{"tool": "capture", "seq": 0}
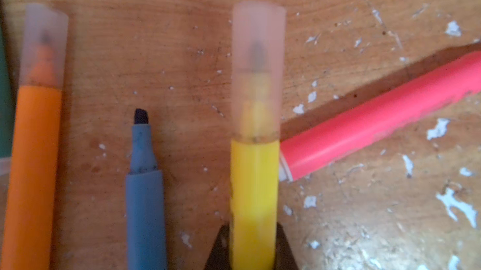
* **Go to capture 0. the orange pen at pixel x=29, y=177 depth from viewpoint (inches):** 3.8
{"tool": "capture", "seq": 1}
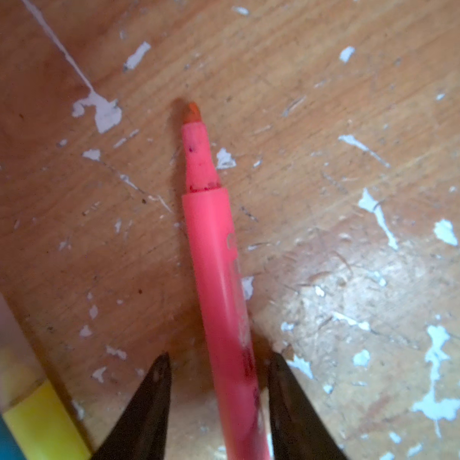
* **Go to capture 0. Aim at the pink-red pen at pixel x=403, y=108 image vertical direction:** up
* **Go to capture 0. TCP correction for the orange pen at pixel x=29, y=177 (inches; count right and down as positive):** -3.6, -0.8
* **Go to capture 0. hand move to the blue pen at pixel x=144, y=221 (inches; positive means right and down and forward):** -1.6, -0.3, 0.1
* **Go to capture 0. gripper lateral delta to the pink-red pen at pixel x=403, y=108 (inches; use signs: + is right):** 2.6
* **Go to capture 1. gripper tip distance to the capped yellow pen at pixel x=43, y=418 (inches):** 2.4
